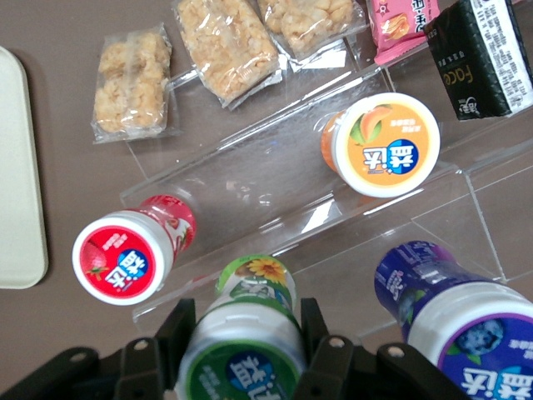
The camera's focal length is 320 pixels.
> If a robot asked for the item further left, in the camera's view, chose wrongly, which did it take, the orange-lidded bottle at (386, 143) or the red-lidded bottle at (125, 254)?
the orange-lidded bottle
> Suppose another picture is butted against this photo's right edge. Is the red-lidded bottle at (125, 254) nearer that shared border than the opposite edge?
no
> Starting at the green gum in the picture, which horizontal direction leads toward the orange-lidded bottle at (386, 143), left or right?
right
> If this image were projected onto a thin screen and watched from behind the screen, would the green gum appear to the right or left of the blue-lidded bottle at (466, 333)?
right
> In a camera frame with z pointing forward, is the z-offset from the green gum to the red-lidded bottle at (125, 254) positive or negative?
positive
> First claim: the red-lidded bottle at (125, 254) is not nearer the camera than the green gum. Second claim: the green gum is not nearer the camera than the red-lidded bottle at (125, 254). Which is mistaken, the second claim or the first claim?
the second claim
